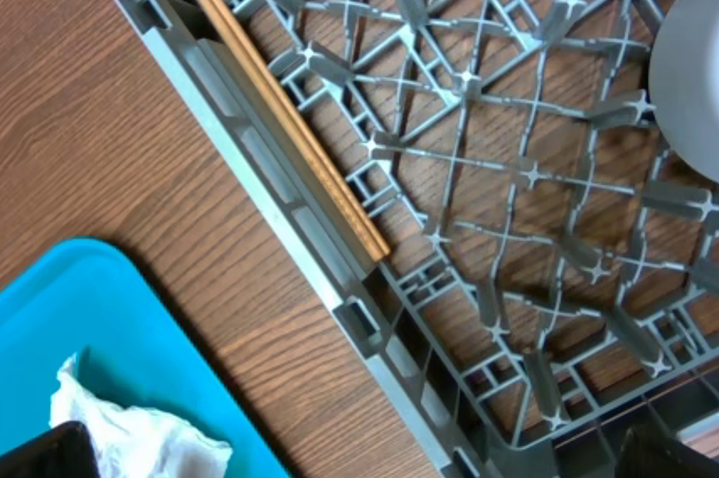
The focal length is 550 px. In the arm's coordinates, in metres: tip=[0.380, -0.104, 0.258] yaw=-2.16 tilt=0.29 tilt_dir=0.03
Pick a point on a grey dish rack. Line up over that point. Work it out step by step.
Grey dish rack: pixel (524, 472)
Spot straight below the gripper: (427, 231)
Gap right in the picture ≈ 0.063 m
Gap up in the picture ≈ -0.134 m
Picture right, in the arm's axes = (cos(yaw), sin(yaw)) = (cos(-2.16), sin(-2.16)) = (-0.556, -0.831)
Picture up, in the arm's axes = (-sin(yaw), cos(yaw)) = (0.831, -0.556)
Move = gap right * picture right + gap up * picture up = 0.063 * (-0.556, -0.831) + (-0.134) * (0.831, -0.556) = (-0.146, 0.022) m
Goal = tip + move = (0.380, -0.104) + (-0.146, 0.022) = (0.234, -0.082) m
Length of the move = sqrt((-0.146)^2 + 0.022^2) = 0.148 m
Lined up before moving (within 0.02 m)? 0.148 >= 0.02, so no
